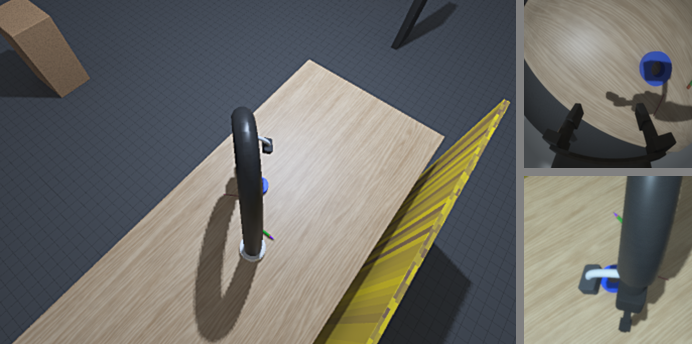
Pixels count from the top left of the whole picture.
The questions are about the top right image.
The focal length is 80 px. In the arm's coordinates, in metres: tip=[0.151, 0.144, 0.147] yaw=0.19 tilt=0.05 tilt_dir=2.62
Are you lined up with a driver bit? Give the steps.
Driver bit: pixel (658, 105)
Going straight down, the gripper lands at: (611, 88)
Offset right in the picture ≈ 0.123 m
Offset up in the picture ≈ -0.050 m
Picture right, in the arm's axes = (cos(yaw), sin(yaw)) = (cos(0.19), sin(0.19)) = (0.982, 0.189)
Picture up, in the arm's axes = (-sin(yaw), cos(yaw)) = (-0.189, 0.982)
Move = offset right * picture right + offset up * picture up = 0.123 * (0.982, 0.189) + (-0.050) * (-0.189, 0.982) = (0.130, -0.026) m
Target = tip + move = (0.151, 0.144) + (0.130, -0.026) = (0.281, 0.118) m
Distance to move = sqrt(0.130^2 + (-0.026)^2) = 0.133 m
Lined up (within 0.02 m)? 0.133 >= 0.02, so no
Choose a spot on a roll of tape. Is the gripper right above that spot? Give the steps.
Roll of tape: pixel (663, 71)
Going straight down, the gripper lands at: (611, 88)
Offset right in the picture ≈ 0.107 m
Offset up in the picture ≈ 0.042 m
Picture right, in the arm's axes = (cos(yaw), sin(yaw)) = (cos(0.19), sin(0.19)) = (0.982, 0.189)
Picture up, in the arm's axes = (-sin(yaw), cos(yaw)) = (-0.189, 0.982)
Move = offset right * picture right + offset up * picture up = 0.107 * (0.982, 0.189) + 0.042 * (-0.189, 0.982) = (0.097, 0.061) m
Target = tip + move = (0.151, 0.144) + (0.097, 0.061) = (0.248, 0.205) m
Distance to move = sqrt(0.097^2 + 0.061^2) = 0.115 m
Lined up (within 0.02 m)? 0.115 >= 0.02, so no
